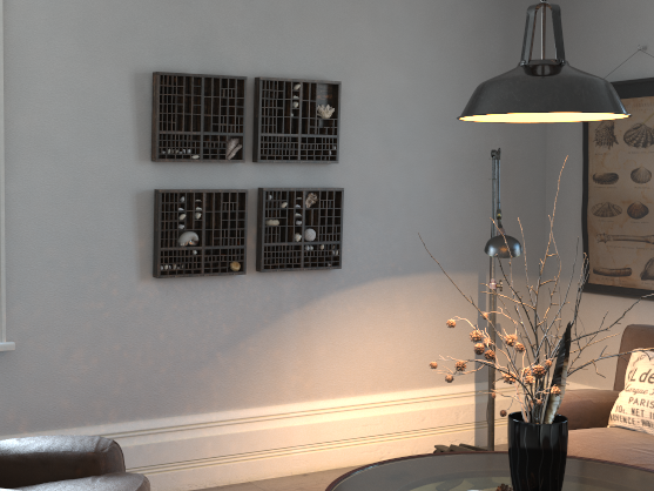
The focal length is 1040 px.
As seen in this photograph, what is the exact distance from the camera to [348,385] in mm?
5473

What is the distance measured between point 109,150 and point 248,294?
39.3 inches

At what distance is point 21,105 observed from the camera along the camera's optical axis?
4478 millimetres

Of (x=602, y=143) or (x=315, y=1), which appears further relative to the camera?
(x=602, y=143)

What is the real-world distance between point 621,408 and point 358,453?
4.85 ft

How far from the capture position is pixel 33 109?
4.51 m

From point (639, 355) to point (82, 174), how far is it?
102 inches

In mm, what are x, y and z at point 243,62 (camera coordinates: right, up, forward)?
(-407, 890, 5047)

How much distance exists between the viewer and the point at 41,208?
455cm

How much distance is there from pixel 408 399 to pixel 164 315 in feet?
4.94

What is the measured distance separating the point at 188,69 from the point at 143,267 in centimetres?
96

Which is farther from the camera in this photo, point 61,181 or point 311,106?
point 311,106

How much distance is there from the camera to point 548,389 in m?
3.16

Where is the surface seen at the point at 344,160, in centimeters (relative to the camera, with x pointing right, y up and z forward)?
(9, 44, 539)

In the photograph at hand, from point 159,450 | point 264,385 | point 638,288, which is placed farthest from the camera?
point 638,288

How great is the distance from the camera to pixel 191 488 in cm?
497

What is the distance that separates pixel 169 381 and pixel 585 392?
6.23 feet

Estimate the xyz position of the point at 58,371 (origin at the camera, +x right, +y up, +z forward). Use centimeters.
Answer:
(-121, -57, 463)

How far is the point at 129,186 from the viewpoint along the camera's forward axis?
477cm

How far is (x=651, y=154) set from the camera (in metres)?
5.43

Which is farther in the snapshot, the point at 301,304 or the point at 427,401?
the point at 427,401

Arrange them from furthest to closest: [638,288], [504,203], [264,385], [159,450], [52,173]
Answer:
1. [504,203]
2. [638,288]
3. [264,385]
4. [159,450]
5. [52,173]

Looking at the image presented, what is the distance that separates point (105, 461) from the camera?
11.9ft
